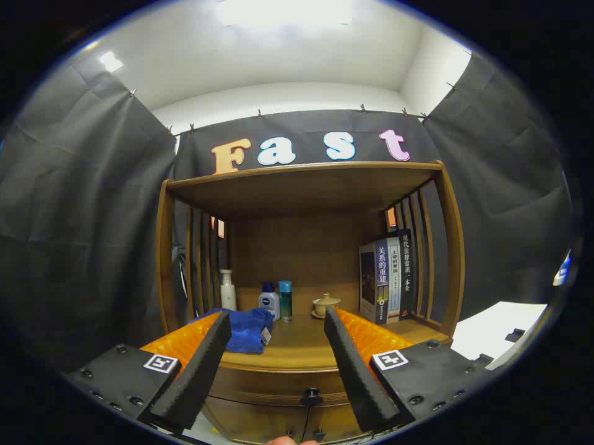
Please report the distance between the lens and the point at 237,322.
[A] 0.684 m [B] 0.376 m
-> B
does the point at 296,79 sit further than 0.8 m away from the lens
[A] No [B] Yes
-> B
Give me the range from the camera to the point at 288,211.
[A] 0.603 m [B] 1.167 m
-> A
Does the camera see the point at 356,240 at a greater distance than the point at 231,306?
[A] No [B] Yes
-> B
